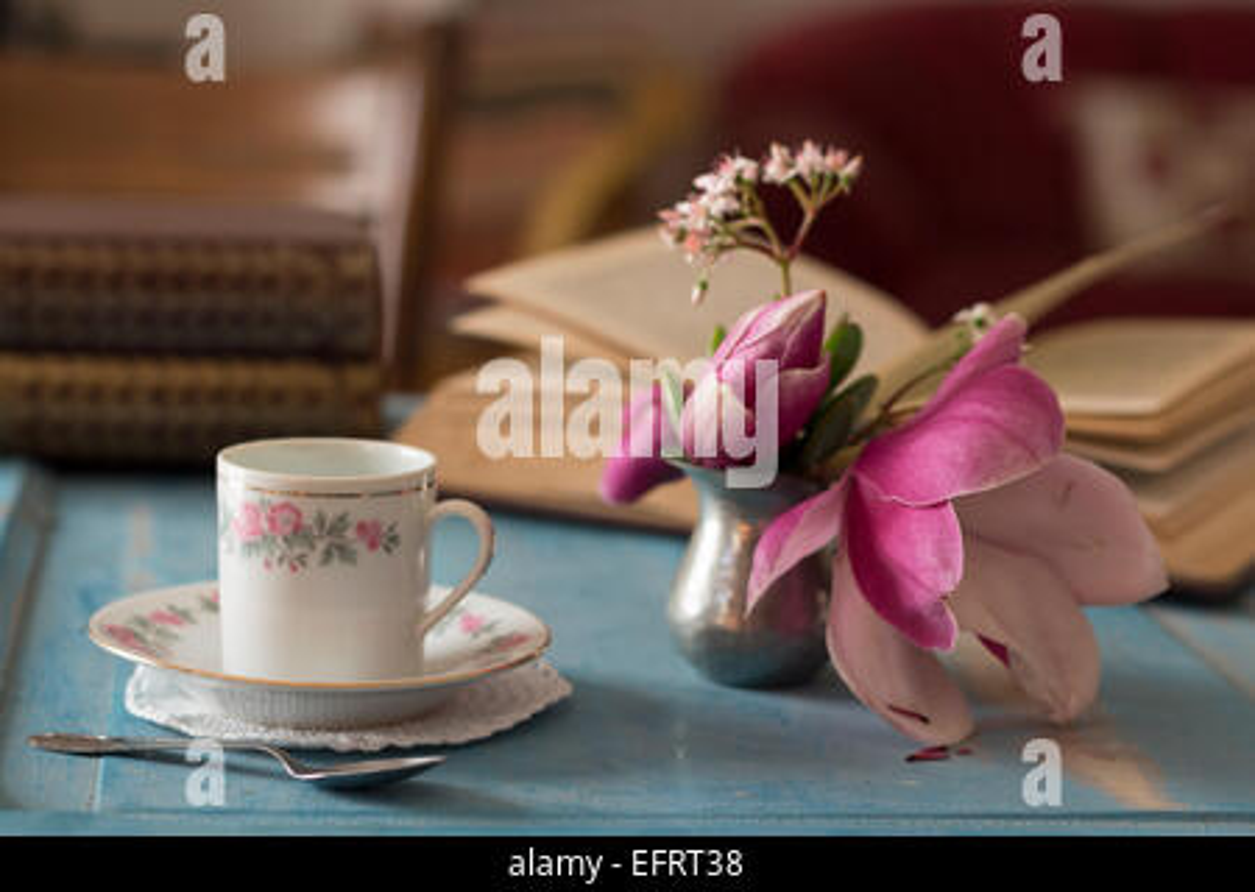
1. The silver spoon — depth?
Roughly 68.8 cm.
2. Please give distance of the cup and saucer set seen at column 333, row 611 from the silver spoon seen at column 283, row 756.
Roughly 5.4 cm.
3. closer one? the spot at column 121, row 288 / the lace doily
The lace doily.
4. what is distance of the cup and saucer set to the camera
Roughly 72.8 cm.
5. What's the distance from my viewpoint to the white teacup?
Roughly 72.6 cm.
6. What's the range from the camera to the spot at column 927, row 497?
Roughly 72.0 cm.
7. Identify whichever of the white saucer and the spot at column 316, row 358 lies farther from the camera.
The spot at column 316, row 358.
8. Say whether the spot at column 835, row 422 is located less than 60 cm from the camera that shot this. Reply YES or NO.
NO.
